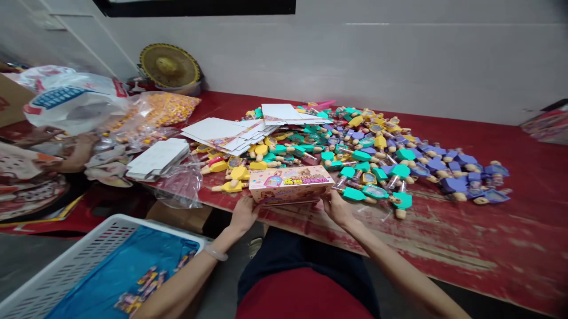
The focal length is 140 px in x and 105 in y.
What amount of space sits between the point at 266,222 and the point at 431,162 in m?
0.774

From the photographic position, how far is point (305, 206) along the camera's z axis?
518 mm

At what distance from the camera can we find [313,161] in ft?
2.173

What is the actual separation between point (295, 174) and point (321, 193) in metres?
0.107

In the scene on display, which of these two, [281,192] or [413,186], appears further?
[413,186]

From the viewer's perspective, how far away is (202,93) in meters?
1.226

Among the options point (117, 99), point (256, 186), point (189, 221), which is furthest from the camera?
point (117, 99)

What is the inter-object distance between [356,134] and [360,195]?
415 millimetres

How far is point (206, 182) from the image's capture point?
596 mm

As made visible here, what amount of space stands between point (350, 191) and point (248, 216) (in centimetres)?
39.1

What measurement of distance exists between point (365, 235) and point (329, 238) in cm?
14.2

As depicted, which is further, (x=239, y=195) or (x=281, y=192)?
(x=239, y=195)

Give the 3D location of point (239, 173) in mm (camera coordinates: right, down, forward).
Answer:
(-162, 73, 558)

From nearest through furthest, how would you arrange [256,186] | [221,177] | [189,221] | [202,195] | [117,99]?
1. [256,186]
2. [202,195]
3. [221,177]
4. [189,221]
5. [117,99]

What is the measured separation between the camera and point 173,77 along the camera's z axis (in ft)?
3.595

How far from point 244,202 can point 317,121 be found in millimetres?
537

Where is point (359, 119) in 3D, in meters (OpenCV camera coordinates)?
(0.428, -0.292, 0.754)

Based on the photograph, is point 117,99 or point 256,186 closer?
point 256,186

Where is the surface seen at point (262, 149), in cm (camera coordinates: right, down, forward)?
(-7.6, -5.9, 60.5)

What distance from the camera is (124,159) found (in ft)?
2.128

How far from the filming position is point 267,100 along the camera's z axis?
1117mm

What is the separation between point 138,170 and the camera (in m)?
0.562

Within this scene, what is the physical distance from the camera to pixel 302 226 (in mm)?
467
